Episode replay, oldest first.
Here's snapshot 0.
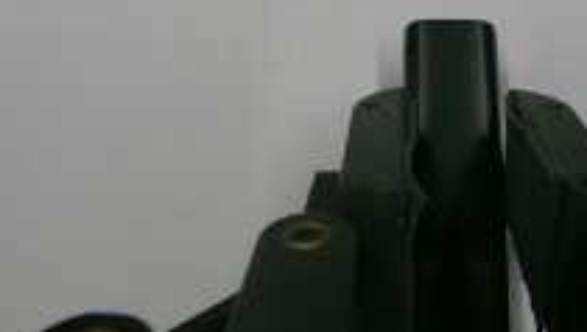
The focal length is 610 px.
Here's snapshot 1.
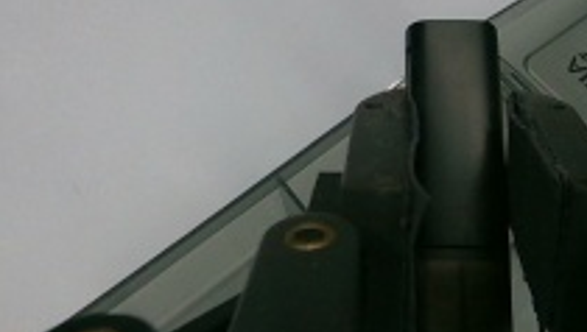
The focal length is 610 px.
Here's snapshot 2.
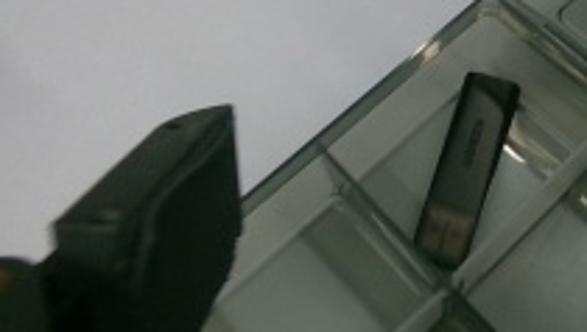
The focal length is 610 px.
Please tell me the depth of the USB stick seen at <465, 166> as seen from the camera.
approximately 17.9 centimeters
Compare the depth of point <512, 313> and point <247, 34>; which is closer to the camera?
point <512, 313>
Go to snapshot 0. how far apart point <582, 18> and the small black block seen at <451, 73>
approximately 5.5 centimeters
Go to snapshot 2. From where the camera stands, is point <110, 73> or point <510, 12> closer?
point <510, 12>
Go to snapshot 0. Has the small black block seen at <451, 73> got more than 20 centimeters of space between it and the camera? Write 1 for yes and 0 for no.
0
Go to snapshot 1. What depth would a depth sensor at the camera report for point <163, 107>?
approximately 21.2 centimeters
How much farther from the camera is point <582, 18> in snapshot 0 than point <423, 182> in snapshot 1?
4.0 centimeters
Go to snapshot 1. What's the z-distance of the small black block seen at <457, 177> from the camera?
approximately 8.5 centimeters
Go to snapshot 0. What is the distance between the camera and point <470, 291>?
approximately 8.1 centimeters
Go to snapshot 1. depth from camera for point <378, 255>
approximately 7.4 centimeters
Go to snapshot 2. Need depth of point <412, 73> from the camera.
approximately 15.9 centimeters
